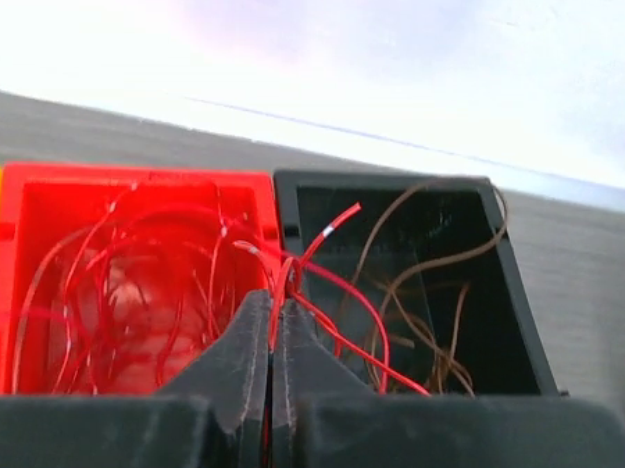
Q: How far does the camera sit from pixel column 13, row 388?
A. 0.133m
B. 0.193m
A: B
Q: What's the depth to pixel column 490, row 164?
A. 0.280m
B. 0.420m
A: B
Q: Need the farther of pixel column 361, row 25 and pixel column 543, row 381 from the camera.
A. pixel column 543, row 381
B. pixel column 361, row 25
A: B
Q: Where along the depth axis is pixel column 168, row 9, counting from the camera?
A. 0.319m
B. 0.458m
C. 0.657m
A: A
Q: Can you estimate how far pixel column 13, row 388 is from pixel column 543, row 381?
A. 0.466m
B. 0.223m
A: B
Q: What's the z-distance of pixel column 485, row 207 from the camera?
A. 1.524m
B. 0.288m
C. 0.502m
D. 0.875m
A: B
Q: Need depth of pixel column 125, row 7 from the camera.
A. 0.319m
B. 0.208m
A: A
Q: Calculate the distance from pixel column 485, row 207 to pixel column 125, row 7.
A. 0.148m
B. 0.237m
A: B
